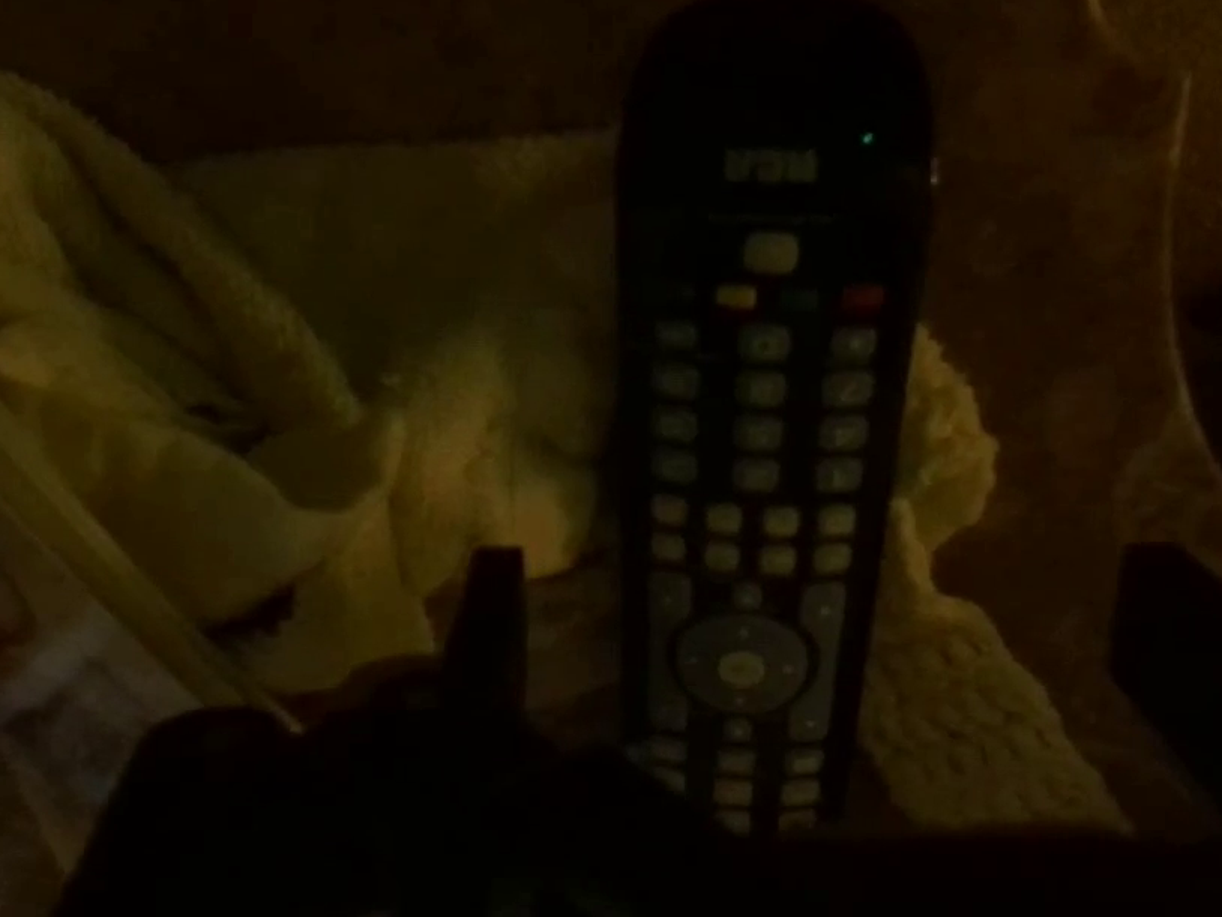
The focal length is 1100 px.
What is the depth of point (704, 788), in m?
0.23
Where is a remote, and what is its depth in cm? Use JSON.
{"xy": [775, 128], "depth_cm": 16.2}
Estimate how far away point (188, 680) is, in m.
0.17
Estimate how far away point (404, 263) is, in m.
0.20
